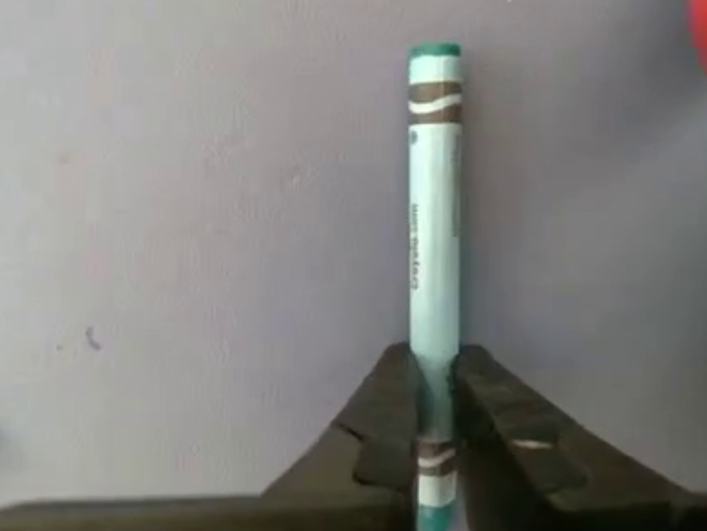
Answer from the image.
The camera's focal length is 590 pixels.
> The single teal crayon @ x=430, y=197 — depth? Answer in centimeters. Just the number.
9.2
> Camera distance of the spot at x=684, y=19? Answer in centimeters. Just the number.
9.1
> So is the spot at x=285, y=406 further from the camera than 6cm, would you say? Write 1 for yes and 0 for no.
1
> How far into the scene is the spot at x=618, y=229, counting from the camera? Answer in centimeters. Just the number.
9.6
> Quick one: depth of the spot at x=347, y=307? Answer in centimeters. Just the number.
9.9
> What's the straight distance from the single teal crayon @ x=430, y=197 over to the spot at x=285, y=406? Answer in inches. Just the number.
1.7
